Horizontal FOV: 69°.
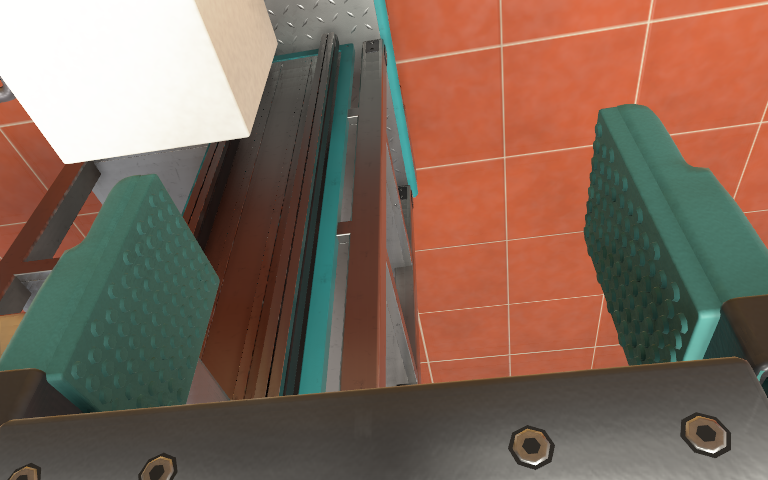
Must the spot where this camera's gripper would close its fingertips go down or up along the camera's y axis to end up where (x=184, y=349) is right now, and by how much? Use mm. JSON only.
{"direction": "down", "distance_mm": 33}

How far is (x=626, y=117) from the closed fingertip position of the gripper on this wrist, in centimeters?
5.5

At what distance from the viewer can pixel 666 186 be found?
0.092 metres

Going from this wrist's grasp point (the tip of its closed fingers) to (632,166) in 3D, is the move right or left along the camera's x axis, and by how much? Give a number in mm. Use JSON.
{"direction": "right", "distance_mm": 44}

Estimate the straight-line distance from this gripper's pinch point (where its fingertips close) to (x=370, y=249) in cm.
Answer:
51.7

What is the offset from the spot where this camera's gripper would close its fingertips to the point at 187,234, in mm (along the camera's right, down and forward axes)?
(-47, 7, 2)

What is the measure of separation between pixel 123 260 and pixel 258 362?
18.68 inches

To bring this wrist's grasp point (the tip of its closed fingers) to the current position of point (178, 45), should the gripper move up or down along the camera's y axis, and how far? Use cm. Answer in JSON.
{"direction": "up", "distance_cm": 9.2}

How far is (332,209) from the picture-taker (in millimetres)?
702

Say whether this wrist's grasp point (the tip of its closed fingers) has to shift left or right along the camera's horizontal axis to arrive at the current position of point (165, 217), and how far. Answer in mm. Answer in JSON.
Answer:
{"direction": "left", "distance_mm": 48}

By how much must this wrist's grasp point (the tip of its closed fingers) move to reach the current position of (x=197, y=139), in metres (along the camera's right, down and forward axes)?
(-0.109, -0.051, 0.195)

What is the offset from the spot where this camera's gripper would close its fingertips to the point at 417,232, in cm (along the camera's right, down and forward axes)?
(9.6, -1.3, 145.2)

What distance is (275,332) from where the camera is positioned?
1.772 ft

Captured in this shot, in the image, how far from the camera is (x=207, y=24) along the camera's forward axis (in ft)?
0.928

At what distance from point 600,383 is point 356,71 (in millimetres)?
1073

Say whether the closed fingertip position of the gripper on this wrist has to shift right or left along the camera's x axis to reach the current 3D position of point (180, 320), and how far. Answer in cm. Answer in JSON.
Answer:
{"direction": "left", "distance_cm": 4.6}

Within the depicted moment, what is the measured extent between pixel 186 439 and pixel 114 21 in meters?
0.271

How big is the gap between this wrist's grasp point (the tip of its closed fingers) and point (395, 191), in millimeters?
837

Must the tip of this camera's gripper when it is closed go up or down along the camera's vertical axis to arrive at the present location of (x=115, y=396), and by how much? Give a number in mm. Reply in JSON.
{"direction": "down", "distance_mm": 36}

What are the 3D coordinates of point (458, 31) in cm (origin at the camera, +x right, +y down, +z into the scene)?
(15.6, -43.8, 116.4)
